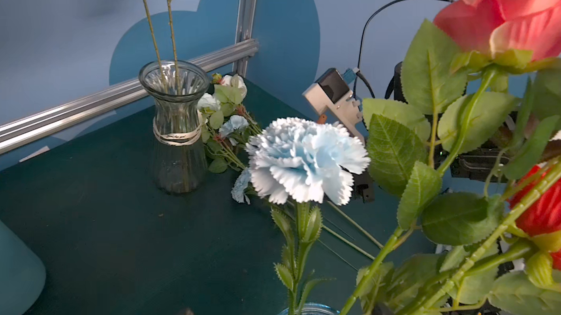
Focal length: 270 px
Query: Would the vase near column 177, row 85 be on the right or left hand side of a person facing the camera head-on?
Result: Right.
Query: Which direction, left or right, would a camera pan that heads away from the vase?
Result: Right.
